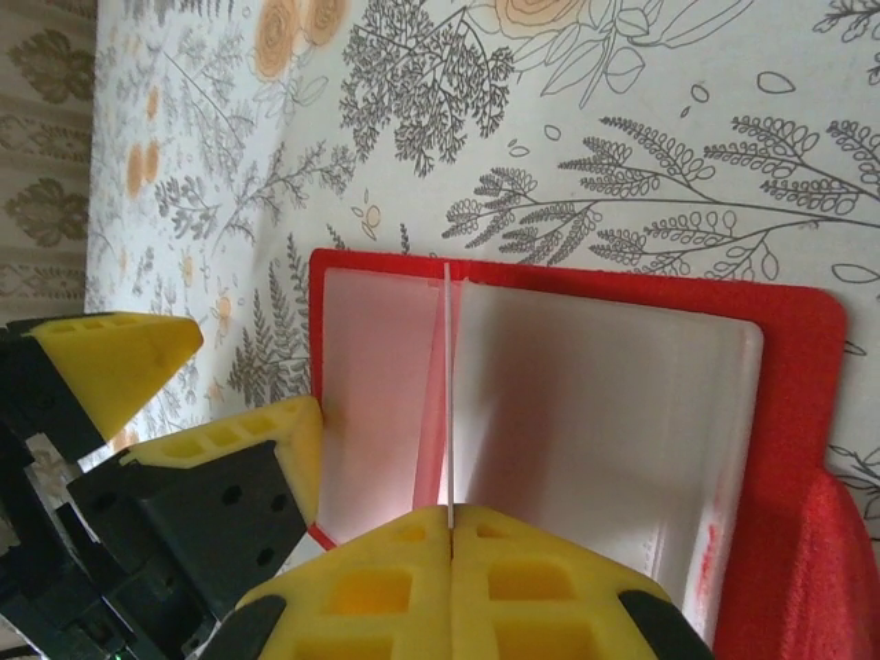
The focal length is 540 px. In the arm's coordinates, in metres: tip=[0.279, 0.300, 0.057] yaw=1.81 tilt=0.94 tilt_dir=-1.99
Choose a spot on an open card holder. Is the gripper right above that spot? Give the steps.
Open card holder: at (791, 411)
Spot straight below the gripper: (580, 495)
Offset right in the image ≈ 0.042 m
Offset up in the image ≈ 0.021 m
Image right, in the arm's axes = (cos(yaw), sin(yaw)) = (cos(1.81), sin(1.81)) = (-0.237, 0.972)
Image up, in the arm's axes = (-sin(yaw), cos(yaw)) = (-0.972, -0.237)
Move = offset right × image right + offset up × image up = 0.042 × (-0.237, 0.972) + 0.021 × (-0.972, -0.237) = (-0.030, 0.036) m
New position = tip + move = (0.279, 0.300) + (-0.030, 0.036) = (0.249, 0.336) m
Distance to move = √((-0.030)² + 0.036²) = 0.047 m
Lined up (within 0.02 m)? 0.047 ≥ 0.02, so no
